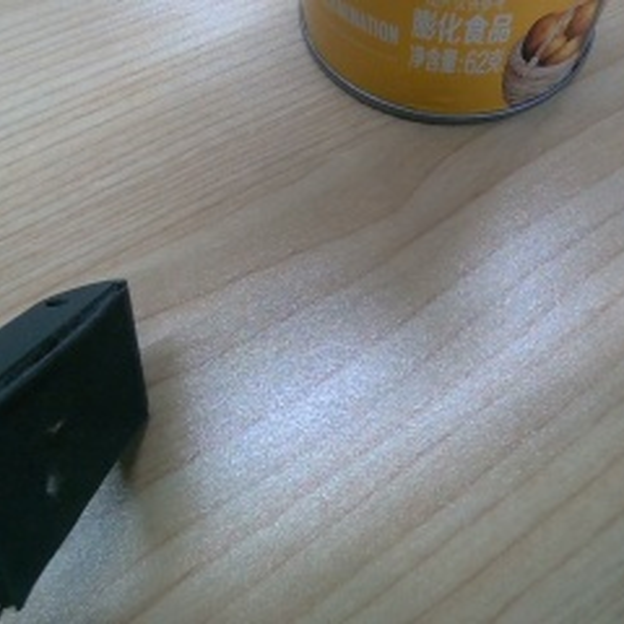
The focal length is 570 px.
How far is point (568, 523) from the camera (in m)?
0.09
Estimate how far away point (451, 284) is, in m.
0.11
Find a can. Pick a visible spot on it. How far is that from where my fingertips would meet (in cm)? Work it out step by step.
Where the fingertips would meet: at (432, 322), depth ≈ 11.2 cm
Can: at (448, 61), depth ≈ 10.7 cm
Ahead = object depth - fingertip depth = 10.7 - 11.2 = -0.5 cm
Right of the fingertips ≈ 0.3 cm
Down from the fingertips ≈ -5.0 cm
Straight-line distance = sqrt(ahead^2 + right^2 + down^2) = sqrt((-0.5)^2 + 0.3^2 + (-5.0)^2) = 5.0 cm
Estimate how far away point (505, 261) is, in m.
0.11
